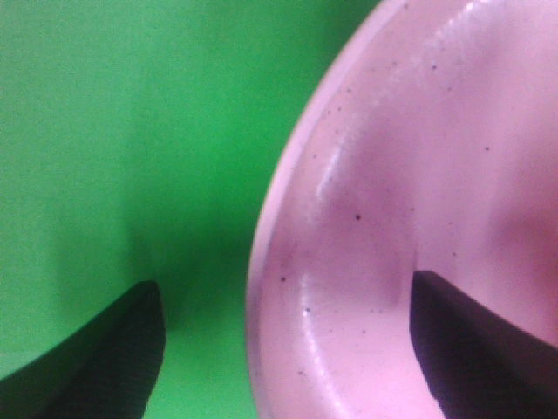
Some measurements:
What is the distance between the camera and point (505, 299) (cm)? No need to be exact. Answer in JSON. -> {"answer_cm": 13}
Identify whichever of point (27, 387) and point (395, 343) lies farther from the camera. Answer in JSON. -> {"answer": "point (395, 343)"}
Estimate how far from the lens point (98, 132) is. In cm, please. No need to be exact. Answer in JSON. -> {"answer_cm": 11}
